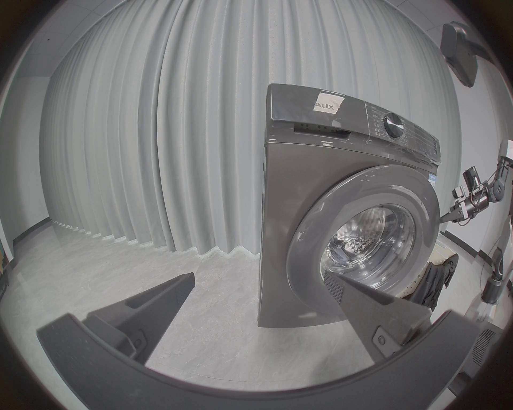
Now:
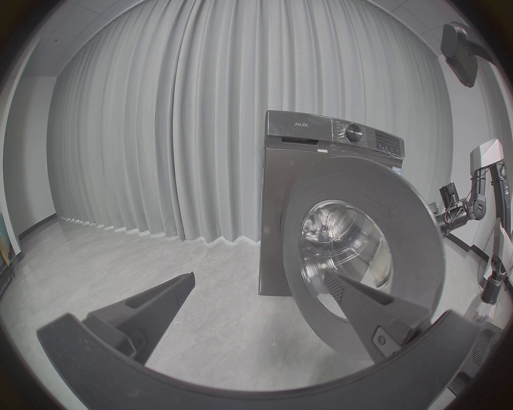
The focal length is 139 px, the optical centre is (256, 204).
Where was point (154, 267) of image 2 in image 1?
[139, 284]
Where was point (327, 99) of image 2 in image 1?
[339, 89]
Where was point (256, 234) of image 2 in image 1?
[255, 246]
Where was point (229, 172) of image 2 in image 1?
[223, 175]
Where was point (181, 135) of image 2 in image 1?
[166, 132]
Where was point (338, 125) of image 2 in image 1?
[374, 112]
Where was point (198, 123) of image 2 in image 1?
[186, 116]
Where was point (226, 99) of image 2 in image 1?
[219, 88]
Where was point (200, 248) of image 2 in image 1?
[191, 262]
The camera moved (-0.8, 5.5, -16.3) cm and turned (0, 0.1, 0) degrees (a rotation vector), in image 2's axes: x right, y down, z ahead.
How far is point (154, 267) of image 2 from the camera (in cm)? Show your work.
Match in image 1: (139, 284)
Lens distortion: too large to triangulate
Depth by eye: about 77.7 cm
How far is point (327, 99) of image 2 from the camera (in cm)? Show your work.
Match in image 1: (339, 89)
Lens distortion: too large to triangulate
Depth by eye: about 78.1 cm
